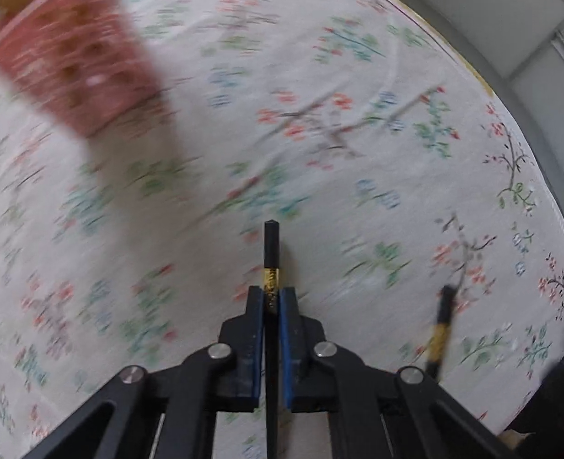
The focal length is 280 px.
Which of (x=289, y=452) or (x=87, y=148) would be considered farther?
(x=87, y=148)

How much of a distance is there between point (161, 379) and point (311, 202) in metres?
0.104

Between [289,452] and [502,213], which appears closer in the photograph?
[289,452]

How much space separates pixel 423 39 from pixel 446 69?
0.103ft

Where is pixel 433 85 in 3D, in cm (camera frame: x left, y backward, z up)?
(-10.3, -15.2, 9.6)

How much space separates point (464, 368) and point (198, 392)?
150mm

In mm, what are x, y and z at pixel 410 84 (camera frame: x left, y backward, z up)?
(-85, -152, 93)

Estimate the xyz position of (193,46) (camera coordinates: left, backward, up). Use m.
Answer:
(0.059, -0.156, 0.125)

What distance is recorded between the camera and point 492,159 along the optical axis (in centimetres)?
14.4

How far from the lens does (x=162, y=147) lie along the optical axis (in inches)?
5.67

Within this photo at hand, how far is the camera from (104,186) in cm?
14.0

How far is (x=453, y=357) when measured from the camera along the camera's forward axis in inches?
5.00

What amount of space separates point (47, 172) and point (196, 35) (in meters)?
0.143

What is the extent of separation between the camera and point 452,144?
14.6 centimetres

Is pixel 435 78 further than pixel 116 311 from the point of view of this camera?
Yes

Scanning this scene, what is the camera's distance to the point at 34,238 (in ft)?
0.438

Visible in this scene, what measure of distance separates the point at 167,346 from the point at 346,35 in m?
0.221

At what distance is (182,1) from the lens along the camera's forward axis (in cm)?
16.6

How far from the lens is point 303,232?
138mm

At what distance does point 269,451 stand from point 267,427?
1.7cm

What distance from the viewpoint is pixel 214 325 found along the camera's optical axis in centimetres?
13.0
